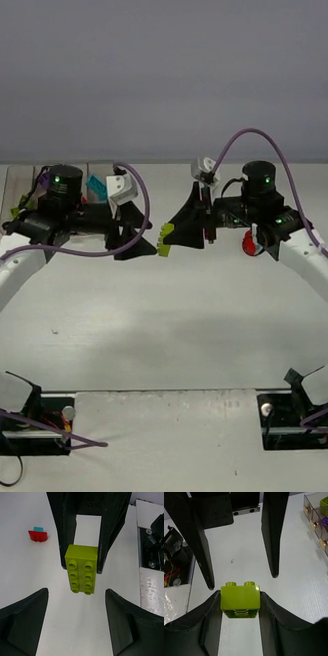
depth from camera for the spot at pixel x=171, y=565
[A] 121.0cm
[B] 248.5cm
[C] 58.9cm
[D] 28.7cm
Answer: C
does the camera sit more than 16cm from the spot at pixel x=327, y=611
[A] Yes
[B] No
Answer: A
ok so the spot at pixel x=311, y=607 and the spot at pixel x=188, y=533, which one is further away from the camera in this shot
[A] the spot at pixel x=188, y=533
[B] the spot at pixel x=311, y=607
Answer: B
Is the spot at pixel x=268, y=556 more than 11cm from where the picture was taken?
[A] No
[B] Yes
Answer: B
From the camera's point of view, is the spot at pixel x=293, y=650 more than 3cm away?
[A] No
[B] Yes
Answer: B
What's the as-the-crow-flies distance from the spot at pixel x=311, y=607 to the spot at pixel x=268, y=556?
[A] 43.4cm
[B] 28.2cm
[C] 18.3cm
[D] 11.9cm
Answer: B
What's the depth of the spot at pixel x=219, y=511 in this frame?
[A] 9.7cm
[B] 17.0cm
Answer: B
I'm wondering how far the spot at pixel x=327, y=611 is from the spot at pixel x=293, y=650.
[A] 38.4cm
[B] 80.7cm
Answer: A
